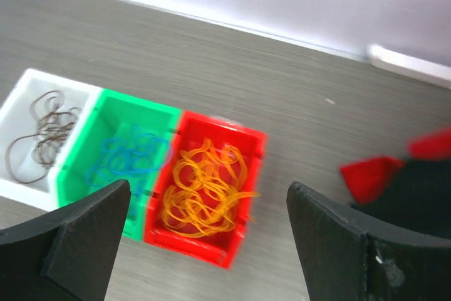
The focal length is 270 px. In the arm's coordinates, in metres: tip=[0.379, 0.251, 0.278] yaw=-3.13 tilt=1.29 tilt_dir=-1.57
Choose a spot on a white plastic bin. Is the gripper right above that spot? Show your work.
White plastic bin: at (12, 125)
Going straight down, the gripper lands at: (206, 238)
Error right in the picture ≈ -0.276 m
Error up in the picture ≈ 0.150 m
Picture right, in the arm's axes = (cos(yaw), sin(yaw)) = (cos(-3.13), sin(-3.13)) = (-1.000, -0.012)
Picture up, in the arm's axes = (-sin(yaw), cos(yaw)) = (0.012, -1.000)
Move = error right × picture right + error up × picture up = -0.276 × (-1.000, -0.012) + 0.150 × (0.012, -1.000) = (0.278, -0.147) m
Target = tip + move = (0.379, 0.251) + (0.278, -0.147) = (0.657, 0.104) m
Length of the move = √(0.278² + (-0.147)²) = 0.314 m
Lined up (within 0.02 m)? 0.314 ≥ 0.02, so no
